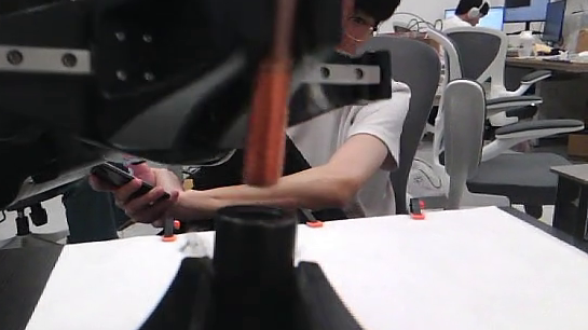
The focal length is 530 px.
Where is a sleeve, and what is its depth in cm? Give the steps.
Location: (380, 119)
Endpoints: (351, 118), (402, 128)
Size in pixels = sqrt((402 - 351)^2 + (128 - 118)^2) = 52 px
Physical size: about 9.3 cm
Distance from the camera = focal length * physical size / size in pixels = 530 * 9.3 / 52 = 94.8 cm
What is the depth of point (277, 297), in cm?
10.3
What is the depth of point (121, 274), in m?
0.589
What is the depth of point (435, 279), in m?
0.551
